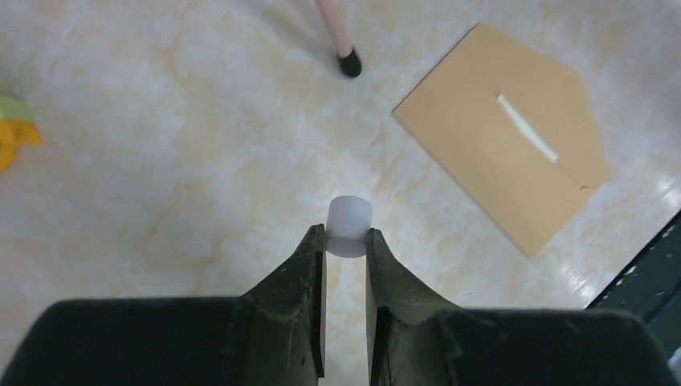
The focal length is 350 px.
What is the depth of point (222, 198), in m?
0.326
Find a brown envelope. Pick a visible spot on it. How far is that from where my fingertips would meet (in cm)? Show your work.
Where the fingertips would meet: at (346, 238), depth ~ 14.9 cm
Brown envelope: at (531, 190), depth ~ 36.7 cm
Forward = object depth - fingertip depth = 36.7 - 14.9 = 21.8 cm
Right of the fingertips ~ 19.7 cm
Down from the fingertips ~ -2.1 cm
Straight-line distance = sqrt(forward**2 + right**2 + down**2) = sqrt(21.8**2 + 19.7**2 + (-2.1)**2) = 29.5 cm
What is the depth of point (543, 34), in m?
0.355
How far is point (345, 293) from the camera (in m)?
0.350
